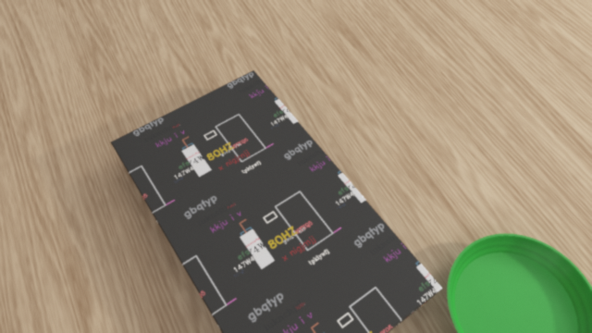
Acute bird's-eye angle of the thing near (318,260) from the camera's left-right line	55 deg
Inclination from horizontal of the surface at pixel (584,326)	56 deg
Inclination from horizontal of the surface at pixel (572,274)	62 deg
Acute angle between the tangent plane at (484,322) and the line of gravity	90 deg
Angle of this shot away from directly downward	31 deg
